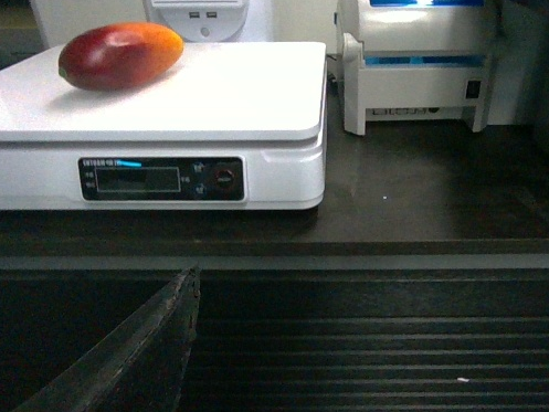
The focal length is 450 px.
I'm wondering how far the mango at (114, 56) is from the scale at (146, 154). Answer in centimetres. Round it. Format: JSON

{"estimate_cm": 10}

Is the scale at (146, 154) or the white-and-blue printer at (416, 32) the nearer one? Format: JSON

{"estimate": "scale"}

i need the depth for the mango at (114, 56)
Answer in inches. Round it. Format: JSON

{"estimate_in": 15}

